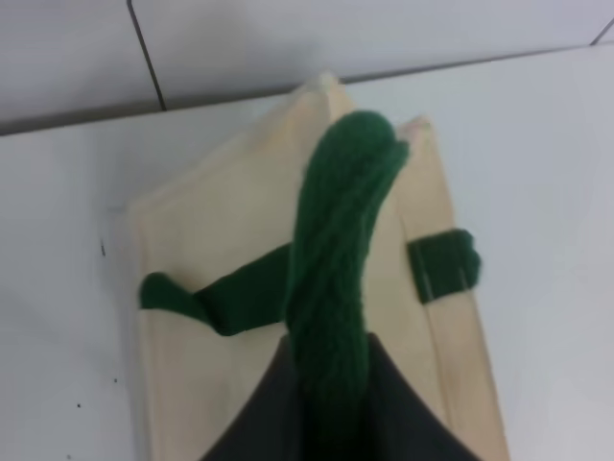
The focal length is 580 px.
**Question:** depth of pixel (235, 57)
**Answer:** ~0.459 meters.

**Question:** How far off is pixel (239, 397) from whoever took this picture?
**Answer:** ~0.428 meters.

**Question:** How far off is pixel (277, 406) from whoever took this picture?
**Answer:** ~0.091 meters.

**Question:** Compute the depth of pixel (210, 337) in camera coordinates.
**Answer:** ~0.442 meters.

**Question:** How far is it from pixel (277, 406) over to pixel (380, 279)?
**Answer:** ~0.358 meters.

